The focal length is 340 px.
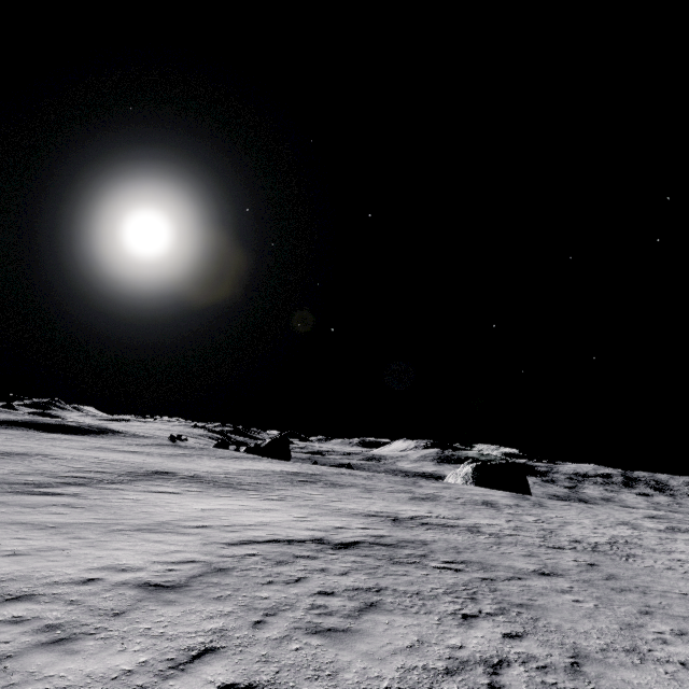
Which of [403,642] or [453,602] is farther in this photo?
[453,602]

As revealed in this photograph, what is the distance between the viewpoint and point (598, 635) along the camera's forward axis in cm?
776

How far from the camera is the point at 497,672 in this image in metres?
5.80

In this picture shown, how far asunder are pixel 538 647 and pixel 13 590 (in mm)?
10455

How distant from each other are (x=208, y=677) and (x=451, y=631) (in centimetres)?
488

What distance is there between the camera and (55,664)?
475 centimetres

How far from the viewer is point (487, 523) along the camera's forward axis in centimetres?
2323

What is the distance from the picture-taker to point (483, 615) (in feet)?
26.7

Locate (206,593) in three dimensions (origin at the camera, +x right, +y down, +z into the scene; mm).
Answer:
(-3043, 5482, 7578)

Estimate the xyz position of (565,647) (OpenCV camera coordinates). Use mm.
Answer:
(4488, 6148, 6988)

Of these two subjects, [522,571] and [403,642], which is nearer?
[403,642]

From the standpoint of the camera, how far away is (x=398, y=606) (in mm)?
8070

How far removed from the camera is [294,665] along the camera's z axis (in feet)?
17.5

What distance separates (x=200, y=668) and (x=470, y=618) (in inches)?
235

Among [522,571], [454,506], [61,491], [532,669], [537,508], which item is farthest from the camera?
[537,508]

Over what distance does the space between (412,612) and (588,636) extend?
387 centimetres

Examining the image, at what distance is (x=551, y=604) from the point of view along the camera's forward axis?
945 centimetres

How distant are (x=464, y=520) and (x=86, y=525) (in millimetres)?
21432

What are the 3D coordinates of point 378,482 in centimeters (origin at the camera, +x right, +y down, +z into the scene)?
(448, 1827, 4550)

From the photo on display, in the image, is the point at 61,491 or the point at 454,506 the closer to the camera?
the point at 61,491

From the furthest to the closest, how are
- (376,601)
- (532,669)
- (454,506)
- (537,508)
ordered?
1. (537,508)
2. (454,506)
3. (376,601)
4. (532,669)

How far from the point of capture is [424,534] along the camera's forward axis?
56.6ft

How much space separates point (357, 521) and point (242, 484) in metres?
14.2
